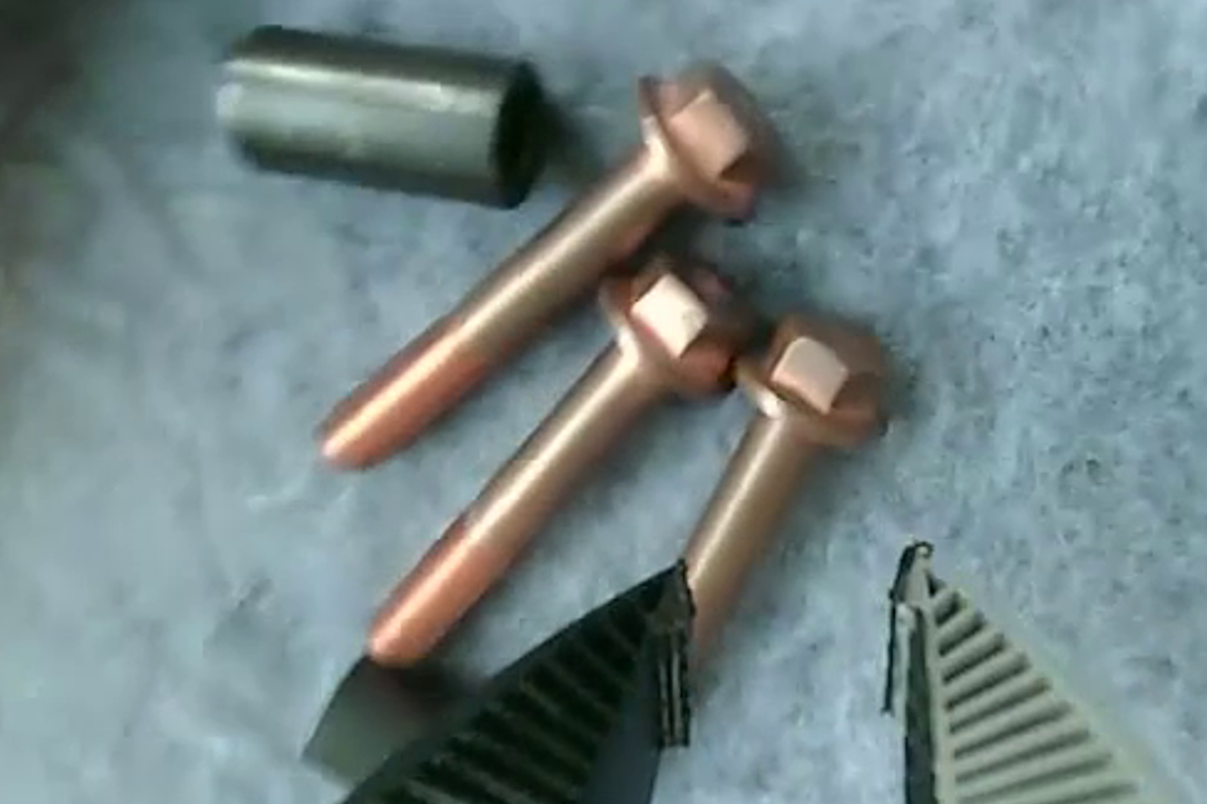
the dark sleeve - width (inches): 0.7
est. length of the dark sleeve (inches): 1.5
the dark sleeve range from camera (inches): 5.3
